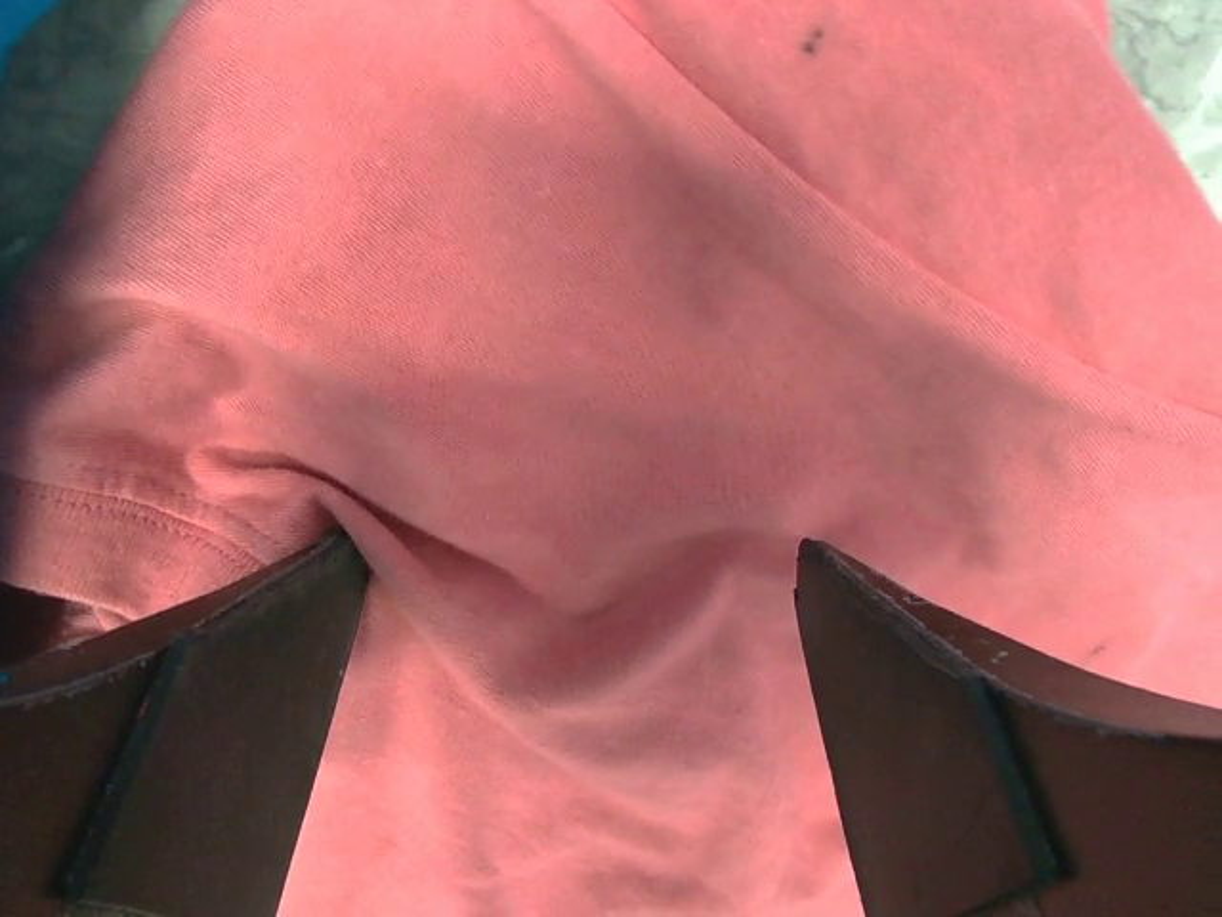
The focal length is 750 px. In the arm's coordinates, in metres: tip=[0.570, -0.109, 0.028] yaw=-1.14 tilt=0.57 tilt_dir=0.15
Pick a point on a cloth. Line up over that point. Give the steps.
Cloth: pixel (583, 300)
Where the gripper would land: (578, 552)
Offset right in the image ≈ 0.001 m
Offset up in the image ≈ 0.050 m
Image right, in the arm's axes = (cos(yaw), sin(yaw)) = (cos(-1.14), sin(-1.14)) = (0.418, -0.909)
Image up, in the arm's axes = (-sin(yaw), cos(yaw)) = (0.909, 0.418)
Move = offset right · image right + offset up · image up = 0.001 · (0.418, -0.909) + 0.050 · (0.909, 0.418) = (0.046, 0.020) m
Target = tip + move = (0.570, -0.109) + (0.046, 0.020) = (0.616, -0.089) m
Length of the move = √(0.046² + 0.020²) = 0.050 m
Lined up before the move (within 0.02 m)? 0.050 ≥ 0.02, so no
